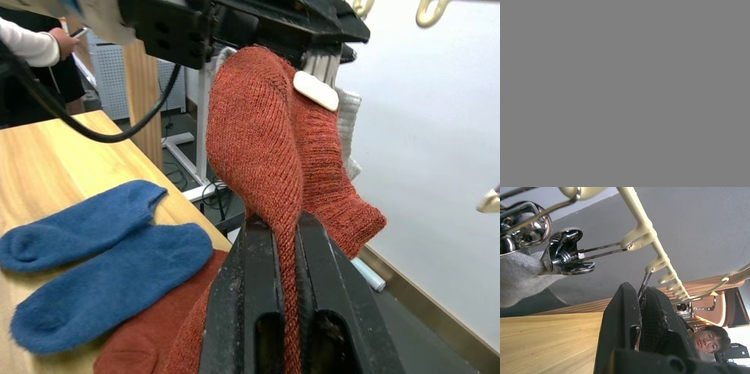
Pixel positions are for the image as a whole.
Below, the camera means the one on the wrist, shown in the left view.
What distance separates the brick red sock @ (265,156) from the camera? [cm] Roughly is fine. Approx. 9 cm
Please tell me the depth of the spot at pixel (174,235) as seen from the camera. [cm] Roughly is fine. Approx. 33 cm
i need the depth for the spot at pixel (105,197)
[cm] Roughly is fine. Approx. 38 cm
